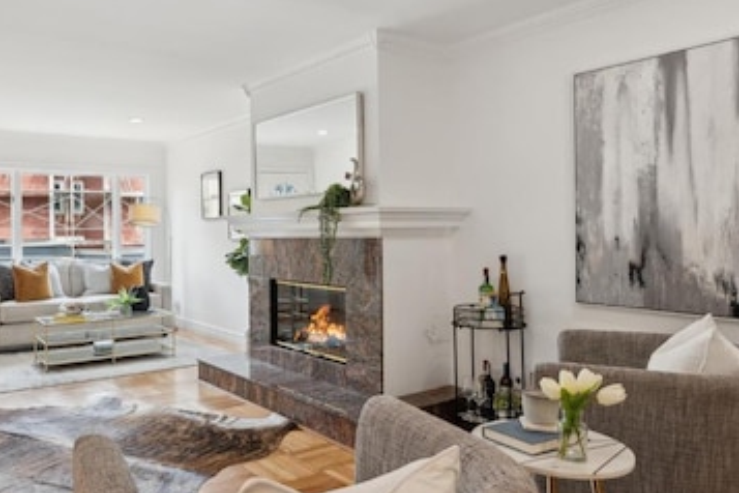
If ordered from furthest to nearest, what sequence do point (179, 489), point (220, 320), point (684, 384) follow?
point (220, 320)
point (179, 489)
point (684, 384)

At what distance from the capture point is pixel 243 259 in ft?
18.7

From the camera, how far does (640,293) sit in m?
3.26

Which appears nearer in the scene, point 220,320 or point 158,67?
point 158,67

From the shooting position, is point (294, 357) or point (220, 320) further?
point (220, 320)

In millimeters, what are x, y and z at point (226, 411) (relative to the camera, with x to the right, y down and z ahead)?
(-956, 1090, 3992)

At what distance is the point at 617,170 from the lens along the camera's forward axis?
11.0 feet

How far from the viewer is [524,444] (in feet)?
5.42

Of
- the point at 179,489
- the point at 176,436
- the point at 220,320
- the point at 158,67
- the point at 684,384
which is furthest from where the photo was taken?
the point at 220,320

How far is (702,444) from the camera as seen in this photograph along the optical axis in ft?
6.53

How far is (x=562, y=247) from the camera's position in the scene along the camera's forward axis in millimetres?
3602

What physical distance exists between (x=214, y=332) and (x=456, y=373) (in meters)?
3.48

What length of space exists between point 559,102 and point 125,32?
244 centimetres

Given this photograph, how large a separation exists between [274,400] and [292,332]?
687mm

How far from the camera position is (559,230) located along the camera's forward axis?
361 cm

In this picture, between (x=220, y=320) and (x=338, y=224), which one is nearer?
(x=338, y=224)

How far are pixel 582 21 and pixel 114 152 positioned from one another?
543cm

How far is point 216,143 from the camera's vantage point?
6.60m

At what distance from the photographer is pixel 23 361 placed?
512 centimetres

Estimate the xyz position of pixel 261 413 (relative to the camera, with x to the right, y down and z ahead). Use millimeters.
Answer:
(-717, 1089, 3976)

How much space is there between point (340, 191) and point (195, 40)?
1.25 m

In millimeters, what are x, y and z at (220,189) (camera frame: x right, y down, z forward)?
(-1608, -602, 6478)

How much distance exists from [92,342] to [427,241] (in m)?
3.21
